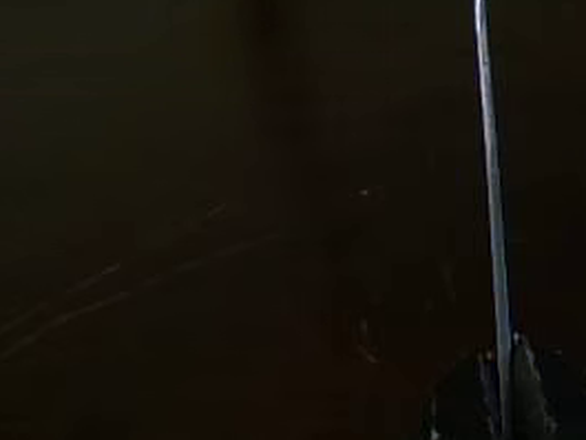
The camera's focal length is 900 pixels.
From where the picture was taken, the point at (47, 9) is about 0.461 m away.
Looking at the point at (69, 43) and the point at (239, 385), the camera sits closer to the point at (239, 385).
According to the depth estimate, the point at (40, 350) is 0.252 m from the camera.
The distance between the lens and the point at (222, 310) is 0.259 m.
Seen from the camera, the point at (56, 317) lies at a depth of 0.263 m.
